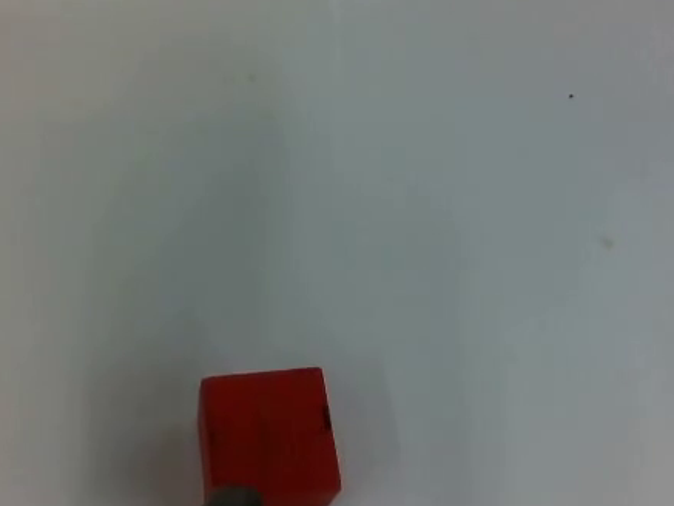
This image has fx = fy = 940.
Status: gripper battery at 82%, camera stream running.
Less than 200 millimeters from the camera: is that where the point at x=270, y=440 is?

no

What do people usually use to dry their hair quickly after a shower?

A hair dryer

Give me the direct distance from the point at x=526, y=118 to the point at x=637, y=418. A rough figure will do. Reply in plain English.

About 175 millimeters apart.

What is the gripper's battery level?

82%

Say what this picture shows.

A red block sits on a plain, pale surface, near the bottom of the view.

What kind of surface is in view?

A plain, pale grey-white surface

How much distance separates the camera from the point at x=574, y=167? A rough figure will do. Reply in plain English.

509 millimeters from the camera.

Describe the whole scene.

A single red block rests on a pale, mostly empty surface, with a dark object just showing at the bottom edge in front of it. Soft shadows fall across the surface, and there are a few small specks and faint marks on it.

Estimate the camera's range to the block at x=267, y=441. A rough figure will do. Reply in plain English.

Close to 353 millimeters.

